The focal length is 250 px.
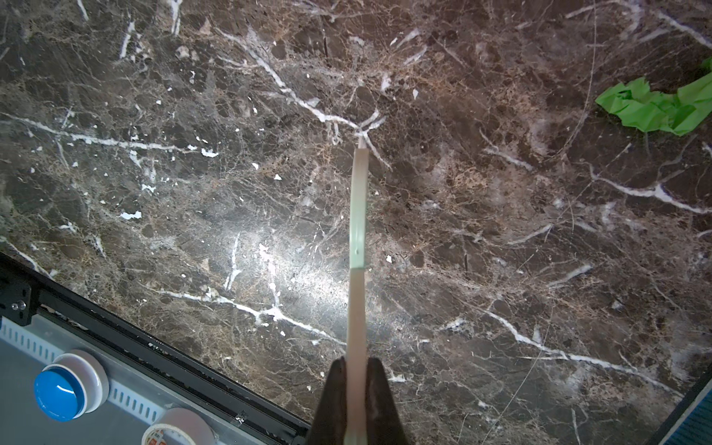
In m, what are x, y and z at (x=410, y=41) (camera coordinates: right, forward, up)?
(0.054, 0.237, 0.169)

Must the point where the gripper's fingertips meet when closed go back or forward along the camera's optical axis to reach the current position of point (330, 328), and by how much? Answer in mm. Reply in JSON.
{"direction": "forward", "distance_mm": 202}

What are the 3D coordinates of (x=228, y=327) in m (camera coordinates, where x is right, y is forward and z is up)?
(-0.159, 0.318, -0.114)

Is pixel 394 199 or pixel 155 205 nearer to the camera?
pixel 394 199

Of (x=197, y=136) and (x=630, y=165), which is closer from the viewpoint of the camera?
(x=630, y=165)

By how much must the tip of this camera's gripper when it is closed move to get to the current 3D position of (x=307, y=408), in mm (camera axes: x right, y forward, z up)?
(-57, 224, -160)

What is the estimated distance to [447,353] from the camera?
0.28m

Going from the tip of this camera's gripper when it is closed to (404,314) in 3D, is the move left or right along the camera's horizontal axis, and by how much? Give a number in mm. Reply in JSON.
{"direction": "right", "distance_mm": 59}

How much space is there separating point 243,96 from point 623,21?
1.151 ft

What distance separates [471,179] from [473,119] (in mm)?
53

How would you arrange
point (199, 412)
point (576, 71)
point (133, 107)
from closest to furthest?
point (576, 71), point (133, 107), point (199, 412)

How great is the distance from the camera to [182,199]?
0.30m

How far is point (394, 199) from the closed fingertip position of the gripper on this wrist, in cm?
19.1

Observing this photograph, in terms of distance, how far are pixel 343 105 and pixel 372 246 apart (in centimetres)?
14.0

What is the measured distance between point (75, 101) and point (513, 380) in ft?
1.95

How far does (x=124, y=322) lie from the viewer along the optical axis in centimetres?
34.4

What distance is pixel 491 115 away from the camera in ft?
0.77

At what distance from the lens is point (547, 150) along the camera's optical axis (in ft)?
0.76

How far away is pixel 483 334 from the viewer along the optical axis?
0.881ft

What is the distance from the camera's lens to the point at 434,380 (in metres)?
0.28

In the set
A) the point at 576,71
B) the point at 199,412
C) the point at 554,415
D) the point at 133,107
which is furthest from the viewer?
the point at 199,412

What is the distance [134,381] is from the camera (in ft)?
1.15

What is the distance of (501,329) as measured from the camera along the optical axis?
10.42 inches

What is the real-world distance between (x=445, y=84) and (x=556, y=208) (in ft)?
0.50

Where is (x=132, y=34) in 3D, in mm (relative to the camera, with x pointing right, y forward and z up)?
(-245, 279, 206)

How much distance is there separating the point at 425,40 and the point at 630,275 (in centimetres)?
28.5

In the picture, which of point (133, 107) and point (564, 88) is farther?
point (133, 107)
